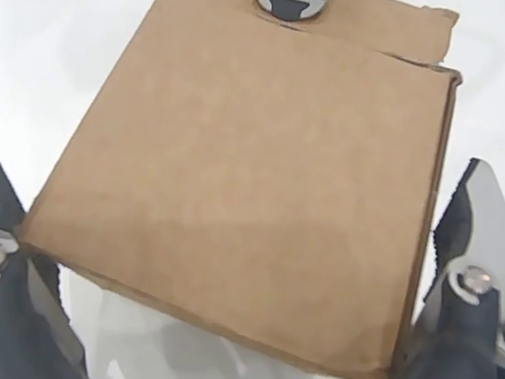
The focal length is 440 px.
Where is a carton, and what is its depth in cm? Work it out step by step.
Pixel: (247, 172)
Edge pixels: (106, 80), (432, 212)
Apparent size = √((432 − 106)² + (212 − 80)²) = 352 px
Real size ≈ 8.3 cm
Distance from the camera = focal length × real size / apparent size = 440 × 8.3 / 352 = 10.4 cm
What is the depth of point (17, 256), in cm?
8.0
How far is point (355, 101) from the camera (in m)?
0.11
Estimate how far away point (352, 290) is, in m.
0.09
